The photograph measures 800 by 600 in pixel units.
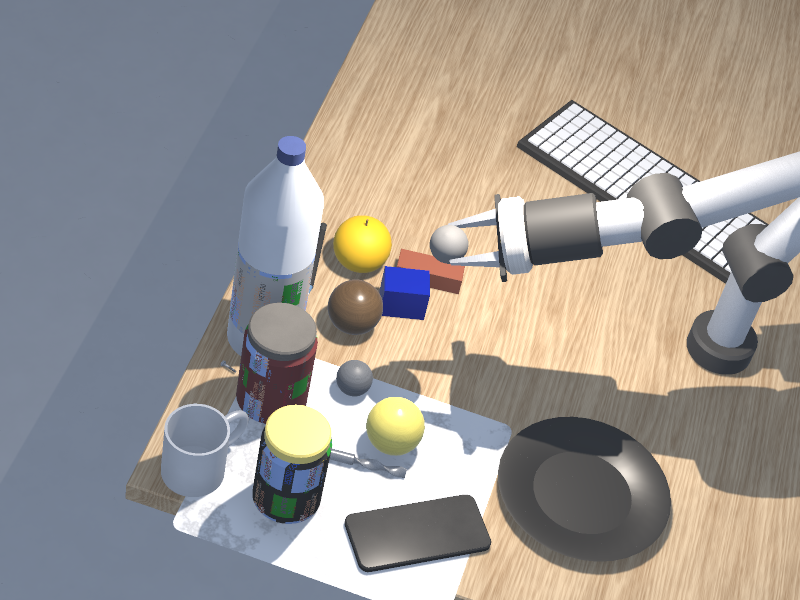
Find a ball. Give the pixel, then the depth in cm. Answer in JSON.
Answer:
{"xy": [354, 378], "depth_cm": 197.8}

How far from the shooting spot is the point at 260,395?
75.58 inches

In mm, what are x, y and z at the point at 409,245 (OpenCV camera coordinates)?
(12, -70, 2189)

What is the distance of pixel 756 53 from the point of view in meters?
2.573

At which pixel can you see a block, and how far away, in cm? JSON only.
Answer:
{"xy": [405, 292], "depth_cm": 206.9}

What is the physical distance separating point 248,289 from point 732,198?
546 mm

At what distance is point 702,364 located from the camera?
2119 mm

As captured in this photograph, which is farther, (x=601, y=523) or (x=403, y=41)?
(x=403, y=41)

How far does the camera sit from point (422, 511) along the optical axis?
1.903 meters

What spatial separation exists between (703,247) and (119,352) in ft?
4.002

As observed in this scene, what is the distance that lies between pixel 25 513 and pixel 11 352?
344mm

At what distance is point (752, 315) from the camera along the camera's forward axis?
6.789ft

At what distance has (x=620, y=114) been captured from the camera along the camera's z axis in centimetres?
242.8

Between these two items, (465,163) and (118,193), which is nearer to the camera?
(465,163)

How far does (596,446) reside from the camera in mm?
2004

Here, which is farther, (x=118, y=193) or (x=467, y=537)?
(x=118, y=193)

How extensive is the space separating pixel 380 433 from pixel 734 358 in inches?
18.69

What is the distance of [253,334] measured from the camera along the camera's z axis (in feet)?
6.161

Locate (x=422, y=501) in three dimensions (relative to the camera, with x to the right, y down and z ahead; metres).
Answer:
(0.025, 0.225, 1.914)
